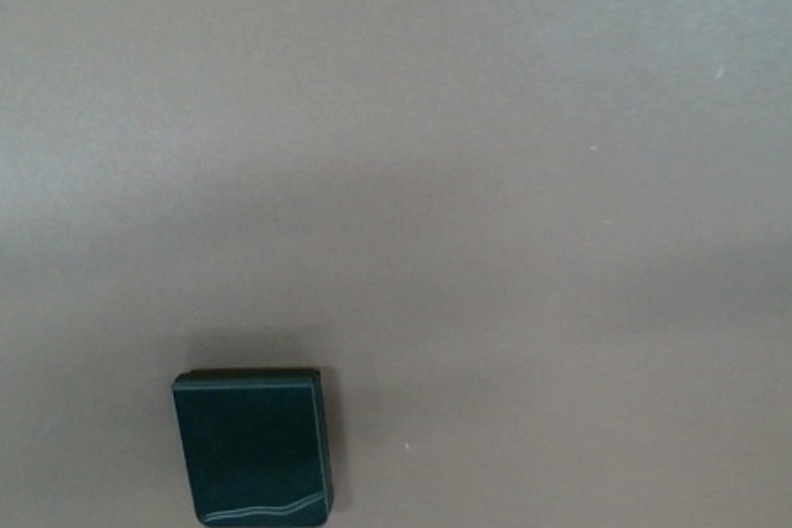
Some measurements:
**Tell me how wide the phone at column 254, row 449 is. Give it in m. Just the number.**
0.072

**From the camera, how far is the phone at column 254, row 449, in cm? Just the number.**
33.6

